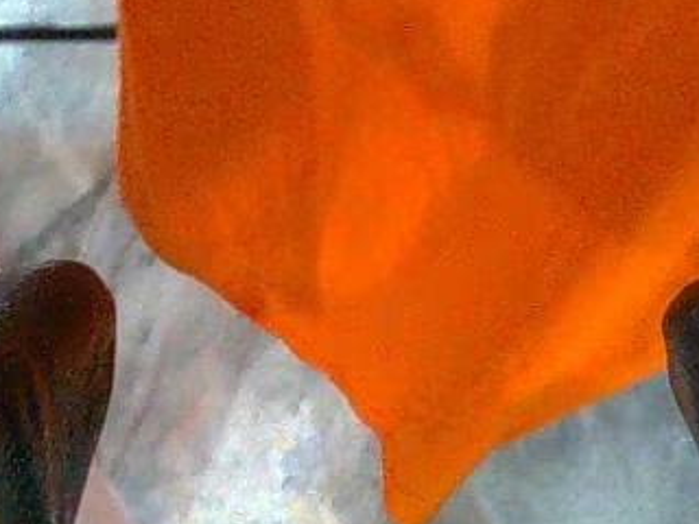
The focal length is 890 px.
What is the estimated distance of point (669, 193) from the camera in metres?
0.296

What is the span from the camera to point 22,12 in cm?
92.6

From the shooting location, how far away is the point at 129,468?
2.283ft

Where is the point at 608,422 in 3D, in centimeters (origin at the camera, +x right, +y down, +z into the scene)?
(22.7, 14.1, 77.3)

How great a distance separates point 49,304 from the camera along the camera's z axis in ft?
0.284

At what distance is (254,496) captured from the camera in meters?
0.702

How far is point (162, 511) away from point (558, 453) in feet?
1.092

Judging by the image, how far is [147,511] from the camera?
2.246 feet

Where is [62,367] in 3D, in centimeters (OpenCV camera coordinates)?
(-2.7, 1.0, 8.2)

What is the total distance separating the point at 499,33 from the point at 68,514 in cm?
26.1

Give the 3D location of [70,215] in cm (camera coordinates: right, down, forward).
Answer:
(-25.6, -4.3, 81.3)

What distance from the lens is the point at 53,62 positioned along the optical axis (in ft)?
2.845

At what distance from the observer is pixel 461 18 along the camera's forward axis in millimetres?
321

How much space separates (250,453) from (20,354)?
0.660 metres

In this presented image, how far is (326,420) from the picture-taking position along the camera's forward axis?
0.738 meters
